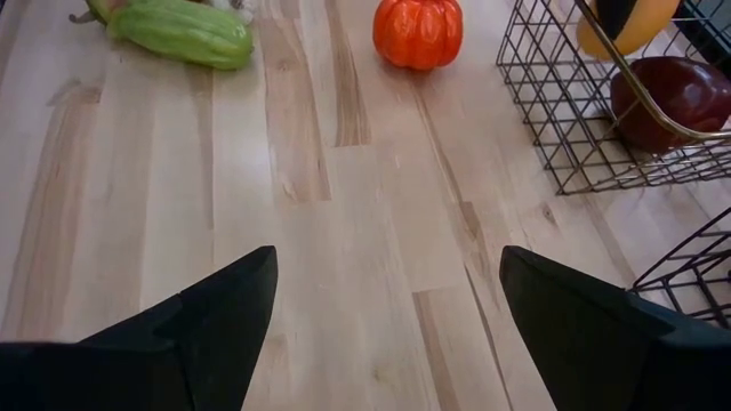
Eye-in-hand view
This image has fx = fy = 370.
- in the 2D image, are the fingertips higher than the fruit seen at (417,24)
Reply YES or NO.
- NO.
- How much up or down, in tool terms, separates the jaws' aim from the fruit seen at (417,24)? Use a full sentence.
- In the tool frame, the up-or-down offset from the tool line to the fruit seen at (417,24) is 8.6 cm up.
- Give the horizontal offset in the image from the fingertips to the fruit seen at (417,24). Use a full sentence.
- Relative to the jaws, the side-to-side position of the fruit seen at (417,24) is 3.3 cm right.
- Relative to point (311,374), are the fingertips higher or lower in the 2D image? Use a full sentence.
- The fingertips are higher in the 2D image.
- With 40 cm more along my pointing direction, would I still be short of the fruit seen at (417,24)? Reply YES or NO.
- NO
